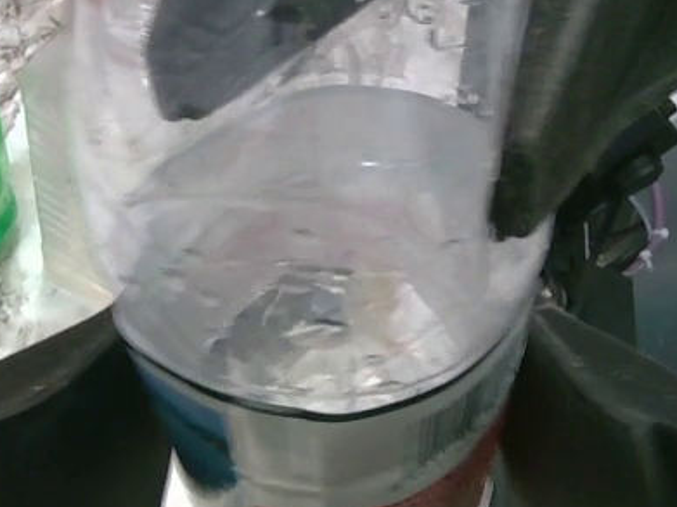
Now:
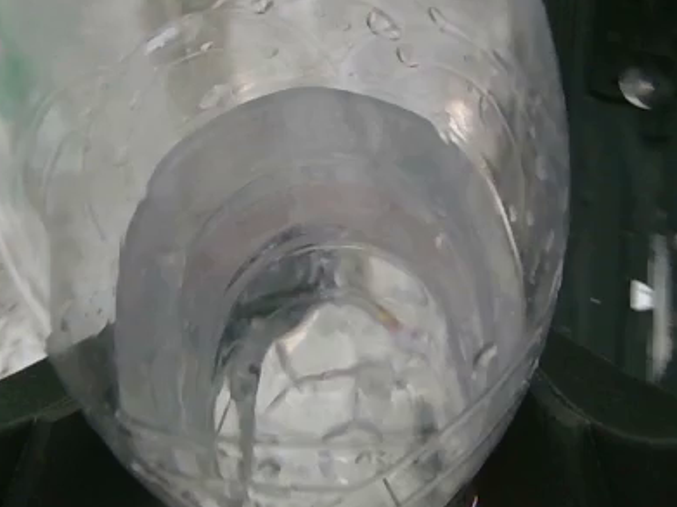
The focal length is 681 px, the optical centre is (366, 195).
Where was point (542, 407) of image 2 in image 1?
on the gripper
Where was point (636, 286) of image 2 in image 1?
hidden
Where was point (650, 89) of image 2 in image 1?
[550, 294]
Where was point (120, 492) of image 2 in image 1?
on the gripper
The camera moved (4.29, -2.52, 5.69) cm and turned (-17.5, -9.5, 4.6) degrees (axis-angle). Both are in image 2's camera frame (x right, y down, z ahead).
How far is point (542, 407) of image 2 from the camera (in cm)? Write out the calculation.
Same point in image 1: it moves with the camera, so can't triangulate
Estimated depth ~ 7.7 cm
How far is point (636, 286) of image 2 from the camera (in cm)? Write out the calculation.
Same point in image 1: hidden, so can't triangulate
Estimated depth ~ 38.6 cm
